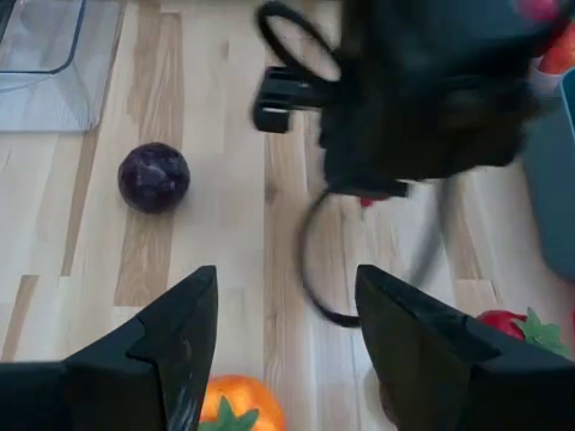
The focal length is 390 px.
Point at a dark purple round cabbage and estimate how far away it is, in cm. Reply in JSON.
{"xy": [153, 172], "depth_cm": 33.8}
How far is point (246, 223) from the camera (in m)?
0.38
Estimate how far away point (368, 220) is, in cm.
38.2
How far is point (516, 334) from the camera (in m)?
0.28
